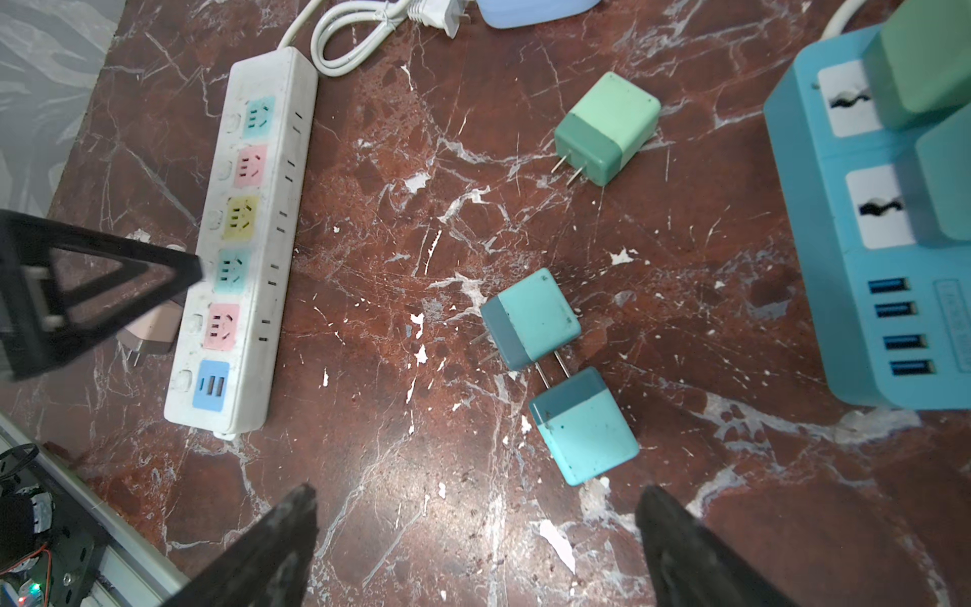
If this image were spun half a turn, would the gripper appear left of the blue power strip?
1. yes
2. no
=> 2
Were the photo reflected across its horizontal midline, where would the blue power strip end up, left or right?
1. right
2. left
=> 1
